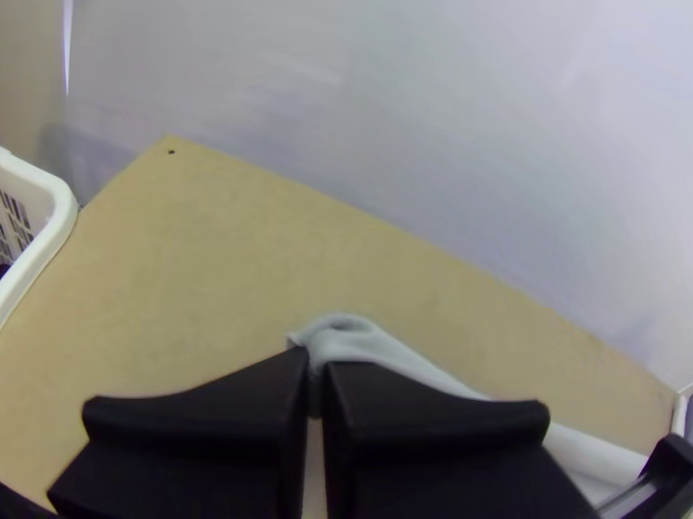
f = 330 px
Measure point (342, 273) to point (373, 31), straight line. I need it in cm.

26.8

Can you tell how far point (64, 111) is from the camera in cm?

44.3

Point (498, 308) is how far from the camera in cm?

31.6

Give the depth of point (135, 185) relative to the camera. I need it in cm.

24.3

